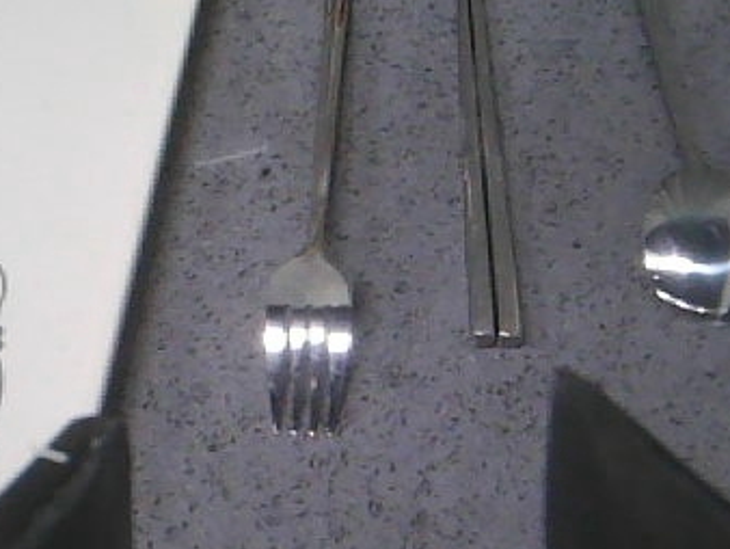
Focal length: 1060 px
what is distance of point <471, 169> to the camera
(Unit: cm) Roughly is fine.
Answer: Approximately 33 cm.
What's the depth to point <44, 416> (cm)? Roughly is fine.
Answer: Approximately 29 cm.
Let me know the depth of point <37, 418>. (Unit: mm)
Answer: Approximately 287 mm.
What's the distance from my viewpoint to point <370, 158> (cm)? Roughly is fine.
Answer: Approximately 34 cm.
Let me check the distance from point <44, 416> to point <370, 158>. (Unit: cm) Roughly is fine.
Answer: Approximately 13 cm.
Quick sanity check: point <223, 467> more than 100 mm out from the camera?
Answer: Yep.
